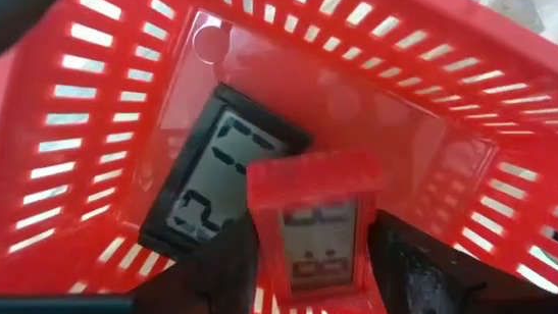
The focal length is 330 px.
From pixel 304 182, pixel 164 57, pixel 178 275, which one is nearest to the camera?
pixel 178 275

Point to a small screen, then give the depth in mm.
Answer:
(314, 222), 89 mm

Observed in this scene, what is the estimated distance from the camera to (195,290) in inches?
2.25

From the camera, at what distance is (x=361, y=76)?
0.119 meters

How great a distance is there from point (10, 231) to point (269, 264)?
0.070 metres

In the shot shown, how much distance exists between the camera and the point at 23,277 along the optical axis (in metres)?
0.091

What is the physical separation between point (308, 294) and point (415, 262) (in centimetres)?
4.3

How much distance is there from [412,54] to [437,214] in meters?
0.073

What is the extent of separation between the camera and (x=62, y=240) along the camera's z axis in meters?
0.105

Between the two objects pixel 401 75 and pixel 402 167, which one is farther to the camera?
pixel 402 167

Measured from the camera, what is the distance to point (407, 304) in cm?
7.8

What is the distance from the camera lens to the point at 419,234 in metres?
0.084

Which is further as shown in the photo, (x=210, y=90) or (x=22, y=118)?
(x=210, y=90)

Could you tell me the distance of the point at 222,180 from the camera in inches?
4.52

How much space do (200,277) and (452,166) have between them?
10.9 cm

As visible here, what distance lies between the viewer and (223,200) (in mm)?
116

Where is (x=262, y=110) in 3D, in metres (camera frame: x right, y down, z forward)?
(-0.005, -0.016, 0.113)

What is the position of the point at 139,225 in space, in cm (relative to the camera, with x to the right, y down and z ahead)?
(-5.4, 2.7, 12.9)
